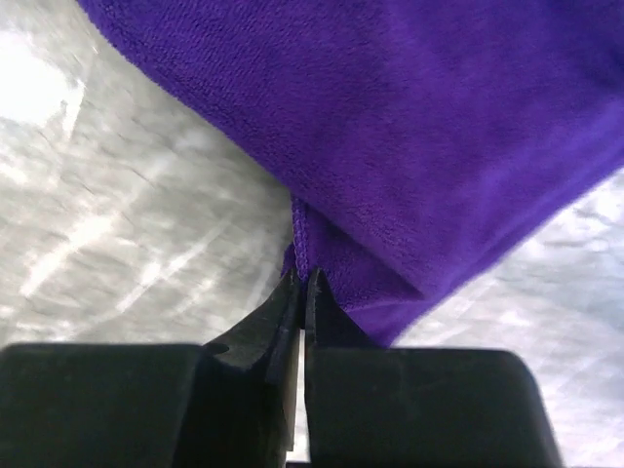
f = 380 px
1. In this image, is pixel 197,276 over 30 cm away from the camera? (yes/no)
No
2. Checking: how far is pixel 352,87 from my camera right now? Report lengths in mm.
Roughly 128 mm.
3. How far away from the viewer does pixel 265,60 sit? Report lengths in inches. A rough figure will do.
5 in from the camera.
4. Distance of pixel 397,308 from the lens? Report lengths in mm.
176 mm, roughly.
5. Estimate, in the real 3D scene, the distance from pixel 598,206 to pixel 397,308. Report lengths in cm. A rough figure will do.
~12 cm
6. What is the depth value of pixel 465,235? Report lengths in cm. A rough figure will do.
Close to 16 cm.
